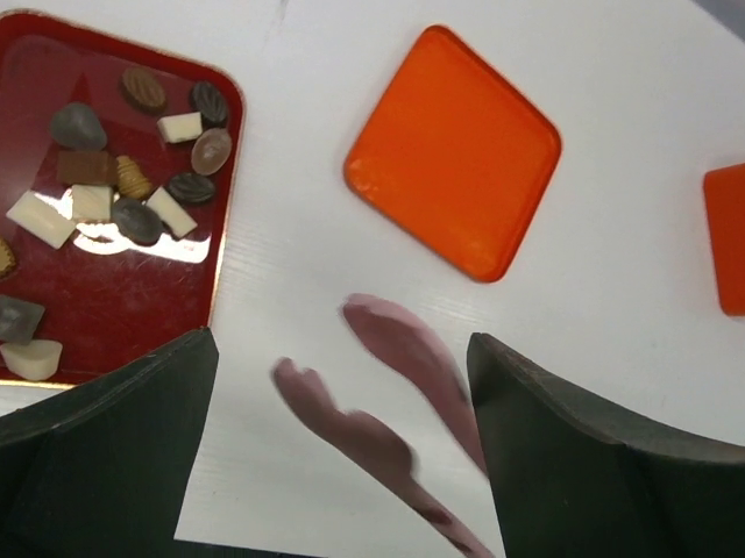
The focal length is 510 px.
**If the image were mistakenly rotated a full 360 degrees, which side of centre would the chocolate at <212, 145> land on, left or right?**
Left.

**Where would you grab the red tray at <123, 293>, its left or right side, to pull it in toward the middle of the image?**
Right.

